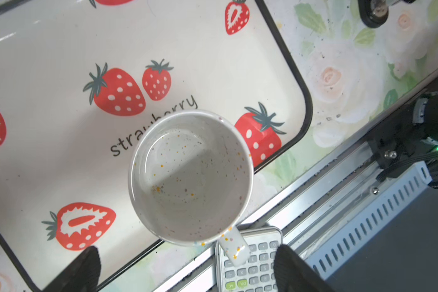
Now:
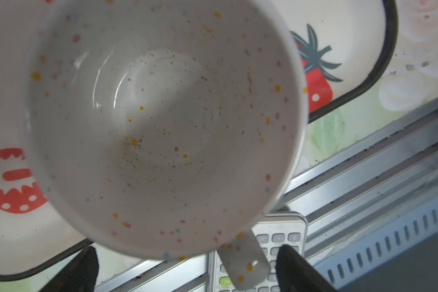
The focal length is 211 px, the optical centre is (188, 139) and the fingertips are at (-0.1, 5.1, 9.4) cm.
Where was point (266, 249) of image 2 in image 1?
[255, 256]
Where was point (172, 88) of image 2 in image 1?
[180, 151]
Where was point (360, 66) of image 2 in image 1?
[295, 122]
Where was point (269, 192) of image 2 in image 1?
[242, 204]
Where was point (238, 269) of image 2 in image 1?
[232, 251]
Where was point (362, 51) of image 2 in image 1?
[295, 113]
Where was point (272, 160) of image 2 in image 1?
[241, 189]
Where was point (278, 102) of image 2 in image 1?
[240, 160]
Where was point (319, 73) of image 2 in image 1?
[271, 130]
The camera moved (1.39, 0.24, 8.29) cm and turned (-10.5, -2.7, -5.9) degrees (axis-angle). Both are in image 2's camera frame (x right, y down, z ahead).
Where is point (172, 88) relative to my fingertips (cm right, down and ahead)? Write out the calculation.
Match in image 1: (180, 151)
Lens distortion: small, but non-square pixels can throw off triangulation
Estimated depth ≈ 14.6 cm
Right of the camera ≈ -1.1 cm
Down from the camera ≈ -3.3 cm
From the fingertips = (right, down, depth) − fingertips = (-1.1, -3.3, 14.6) − (-0.1, 5.1, 9.4) = (-1.0, -8.4, 5.2) cm
Between the fingers? no
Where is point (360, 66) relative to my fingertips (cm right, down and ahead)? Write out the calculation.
Match in image 1: (295, 122)
Lens distortion: small
Corrected for the turn = (295, 122) rotated by (10.5, 2.7, 5.9) degrees = (314, 94)
Disparity in x = 314 − 360 = -46 px
Pixels from centre = 314 − 188 = 126 px
Depth = (focal length × move right − pixels from centre × move ahead) ÷ disparity = (211 × 1.39 − 126 × 8.29) ÷ (-46) = (293.29 − 1044.54) ÷ (-46) = -751.25 ÷ (-46) = 16.3 cm
Right of the camera ≈ 13.3 cm
Down from the camera ≈ -5.3 cm
From the fingertips = (right, down, depth) − fingertips = (13.3, -5.3, 16.3) − (-0.1, 5.1, 9.4) = (13.4, -10.4, 6.9) cm
Between the fingers? no
